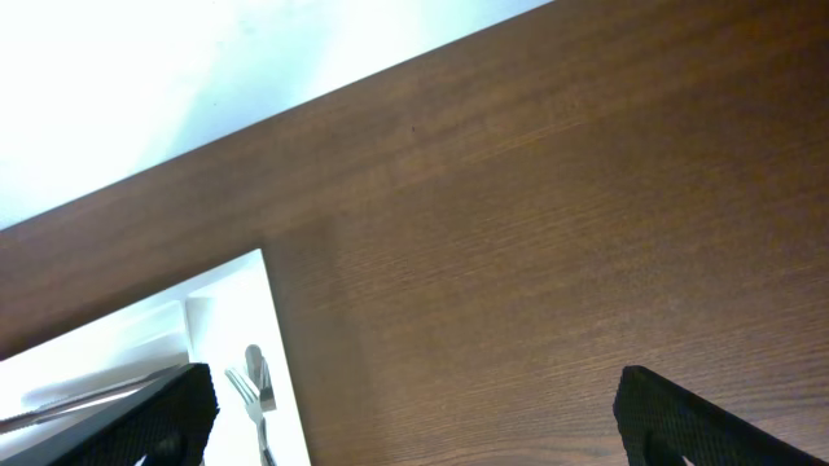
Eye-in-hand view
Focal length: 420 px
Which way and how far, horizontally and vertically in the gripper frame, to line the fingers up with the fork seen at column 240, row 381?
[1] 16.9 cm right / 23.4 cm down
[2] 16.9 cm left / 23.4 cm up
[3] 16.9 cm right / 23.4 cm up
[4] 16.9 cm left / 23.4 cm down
4

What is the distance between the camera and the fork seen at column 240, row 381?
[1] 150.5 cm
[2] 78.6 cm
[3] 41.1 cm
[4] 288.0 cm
3

